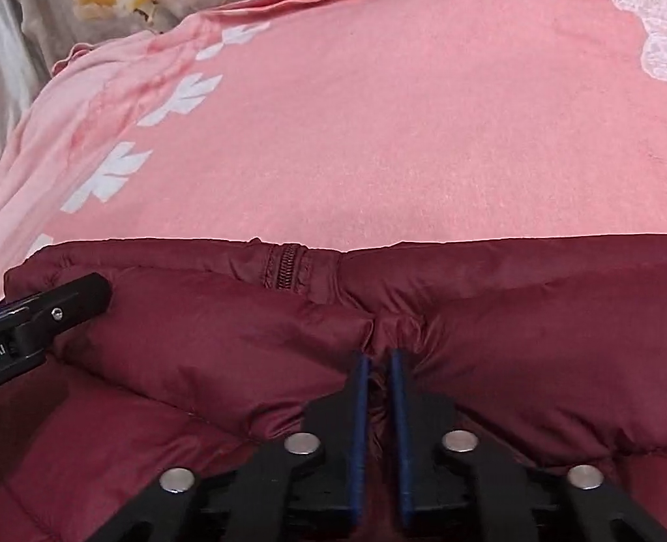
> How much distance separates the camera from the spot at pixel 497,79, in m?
0.271 m
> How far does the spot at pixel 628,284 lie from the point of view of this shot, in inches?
4.2 in
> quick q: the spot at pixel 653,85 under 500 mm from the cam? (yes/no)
Yes
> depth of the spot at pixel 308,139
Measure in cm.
29.3 cm
